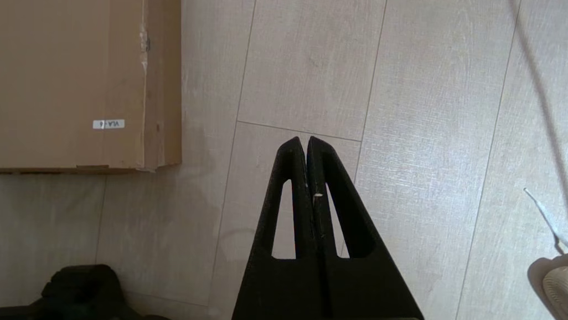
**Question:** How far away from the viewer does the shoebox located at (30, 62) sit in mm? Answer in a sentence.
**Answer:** Relative to the camera, the shoebox located at (30, 62) sits at a depth of 448 millimeters.

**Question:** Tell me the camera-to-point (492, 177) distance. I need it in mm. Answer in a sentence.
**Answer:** In this image, the depth of point (492, 177) is roughly 577 millimeters.

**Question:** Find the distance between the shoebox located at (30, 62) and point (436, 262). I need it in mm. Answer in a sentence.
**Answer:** Between the shoebox located at (30, 62) and point (436, 262), the distance is 655 millimeters.

